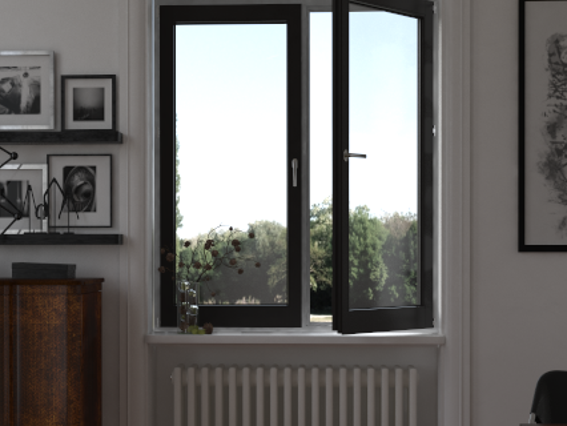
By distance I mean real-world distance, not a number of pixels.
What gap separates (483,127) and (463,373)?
1.27 meters

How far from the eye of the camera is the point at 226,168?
643 cm

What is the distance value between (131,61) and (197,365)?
65.7 inches

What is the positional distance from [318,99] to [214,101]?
314cm

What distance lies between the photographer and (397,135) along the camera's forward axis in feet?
20.3

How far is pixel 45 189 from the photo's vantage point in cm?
614

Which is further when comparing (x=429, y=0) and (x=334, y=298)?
(x=429, y=0)

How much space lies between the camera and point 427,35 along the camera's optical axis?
20.8ft

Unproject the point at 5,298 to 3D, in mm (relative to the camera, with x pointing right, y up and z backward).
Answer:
(-1298, -402, -5475)

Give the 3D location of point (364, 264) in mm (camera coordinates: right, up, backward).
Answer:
(406, -260, -5969)

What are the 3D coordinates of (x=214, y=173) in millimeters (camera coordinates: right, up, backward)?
(-374, 212, -6435)

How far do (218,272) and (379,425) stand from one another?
121 centimetres

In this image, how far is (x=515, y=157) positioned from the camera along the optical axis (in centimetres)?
611

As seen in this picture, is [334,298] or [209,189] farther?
[209,189]

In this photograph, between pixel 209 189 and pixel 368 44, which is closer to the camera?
pixel 368 44

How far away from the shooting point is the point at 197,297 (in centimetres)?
622

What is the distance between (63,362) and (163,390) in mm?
1106

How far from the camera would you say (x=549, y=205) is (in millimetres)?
6080

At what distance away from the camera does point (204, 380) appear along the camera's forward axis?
245 inches

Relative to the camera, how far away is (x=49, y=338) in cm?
551

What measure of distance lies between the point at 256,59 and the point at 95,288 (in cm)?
155
